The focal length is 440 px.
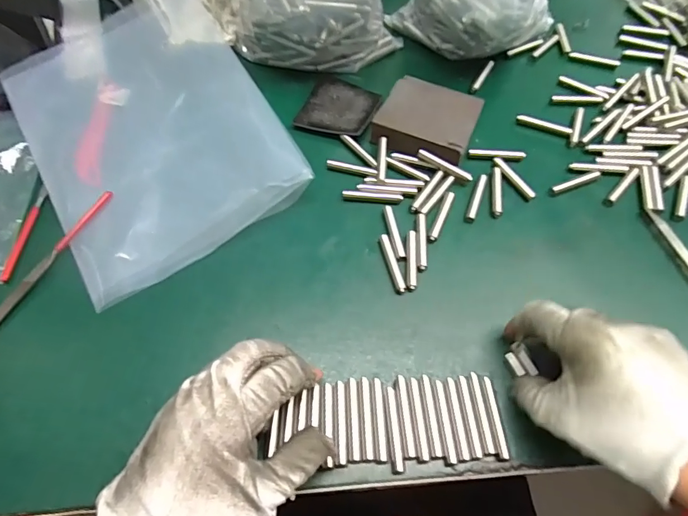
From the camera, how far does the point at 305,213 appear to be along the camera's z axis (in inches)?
13.75

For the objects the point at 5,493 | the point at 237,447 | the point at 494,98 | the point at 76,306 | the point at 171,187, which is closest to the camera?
the point at 237,447

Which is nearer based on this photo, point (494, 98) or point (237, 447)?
point (237, 447)

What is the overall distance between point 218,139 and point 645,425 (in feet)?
1.107

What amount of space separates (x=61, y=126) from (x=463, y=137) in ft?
1.165

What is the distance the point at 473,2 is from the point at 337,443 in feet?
1.196

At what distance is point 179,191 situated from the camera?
1.102ft

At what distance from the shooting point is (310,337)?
298 millimetres

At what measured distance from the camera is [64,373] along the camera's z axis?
0.291 metres

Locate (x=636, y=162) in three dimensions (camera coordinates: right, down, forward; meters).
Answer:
(0.254, -0.083, 0.378)

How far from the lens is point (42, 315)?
30.2 centimetres

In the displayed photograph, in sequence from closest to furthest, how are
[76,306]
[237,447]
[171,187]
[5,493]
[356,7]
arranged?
[237,447]
[5,493]
[76,306]
[171,187]
[356,7]

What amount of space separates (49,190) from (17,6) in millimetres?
290

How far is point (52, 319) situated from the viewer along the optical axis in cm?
30.1

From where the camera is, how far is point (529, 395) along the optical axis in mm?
251

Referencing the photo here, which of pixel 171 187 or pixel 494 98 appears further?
pixel 494 98

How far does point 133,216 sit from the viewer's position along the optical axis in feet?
1.089

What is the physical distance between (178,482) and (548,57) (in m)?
0.505

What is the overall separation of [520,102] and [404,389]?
12.03 inches

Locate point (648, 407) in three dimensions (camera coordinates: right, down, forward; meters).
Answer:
(0.139, 0.069, 0.199)

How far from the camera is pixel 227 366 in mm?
238

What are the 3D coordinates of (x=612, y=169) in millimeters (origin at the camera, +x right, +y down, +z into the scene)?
(231, -76, 374)
